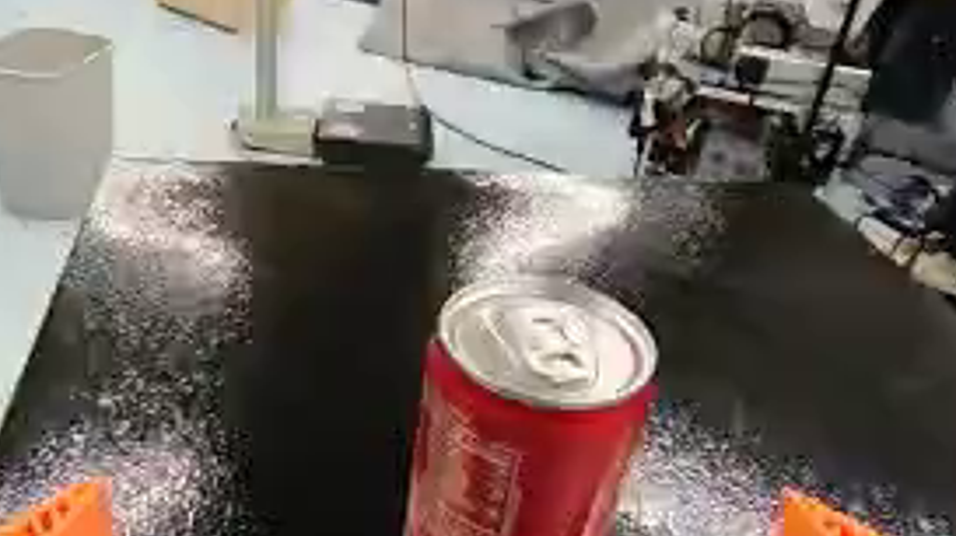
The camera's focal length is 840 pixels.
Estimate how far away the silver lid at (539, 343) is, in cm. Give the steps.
True size ≈ 5.2 cm
Endpoints: (446, 343), (653, 343)
Apparent size = 653 − 446 = 207 px
Depth = focal length × true size / apparent size = 840 × 5.2 / 207 = 21.1 cm
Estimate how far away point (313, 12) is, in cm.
393.3
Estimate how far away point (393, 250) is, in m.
0.454
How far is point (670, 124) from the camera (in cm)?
237.6
